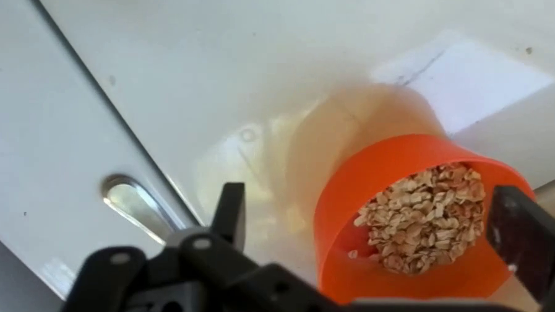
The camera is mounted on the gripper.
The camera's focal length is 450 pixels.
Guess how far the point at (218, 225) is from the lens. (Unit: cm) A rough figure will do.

~13 cm

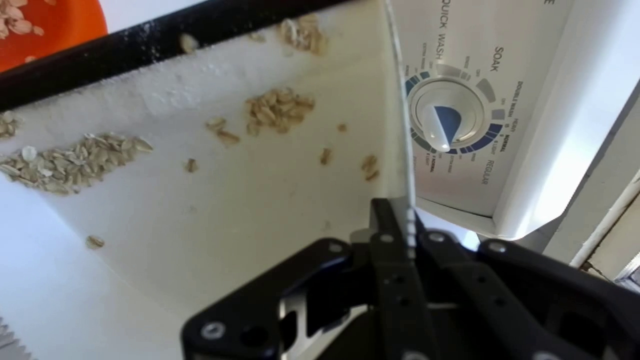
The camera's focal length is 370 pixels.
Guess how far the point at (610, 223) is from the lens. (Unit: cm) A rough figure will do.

~55 cm

